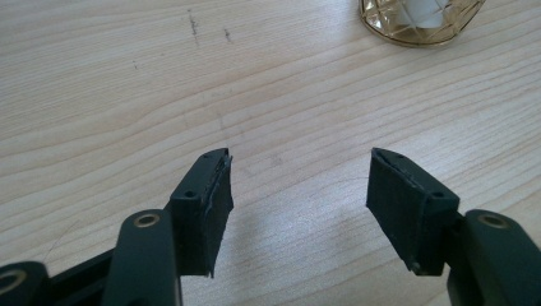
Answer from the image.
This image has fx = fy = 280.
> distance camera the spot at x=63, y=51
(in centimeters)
around 19.0 cm
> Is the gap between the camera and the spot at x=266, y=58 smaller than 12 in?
yes
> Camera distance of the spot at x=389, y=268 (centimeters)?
around 11.5 cm
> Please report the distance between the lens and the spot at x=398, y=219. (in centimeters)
around 8.2 cm
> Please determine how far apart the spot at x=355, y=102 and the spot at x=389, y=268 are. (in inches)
around 3.4 in
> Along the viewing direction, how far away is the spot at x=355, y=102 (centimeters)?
around 15.6 cm
